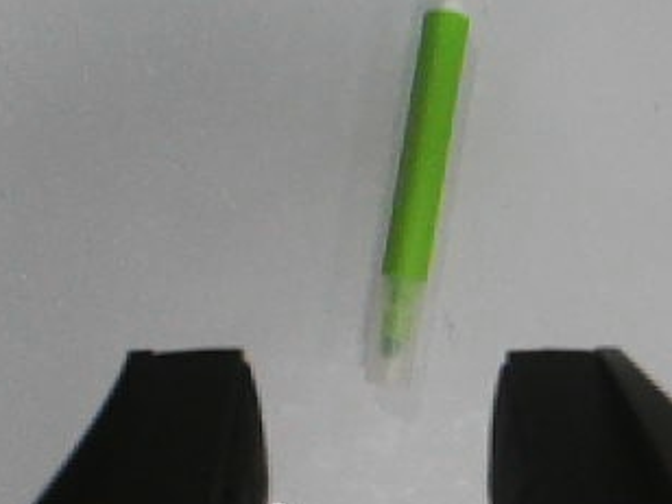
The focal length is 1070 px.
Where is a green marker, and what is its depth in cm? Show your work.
Position in the image: (413, 225)
Edges: (388, 376), (449, 6)
Size in the image = √((449 - 388)² + (376 - 6)²) = 375 px
Actual size ≈ 12.6 cm
Depth = focal length × actual size / size in the image = 1070 × 12.6 / 375 = 36.0 cm
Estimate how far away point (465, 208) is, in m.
0.366
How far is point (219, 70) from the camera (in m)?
0.372
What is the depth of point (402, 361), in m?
0.359
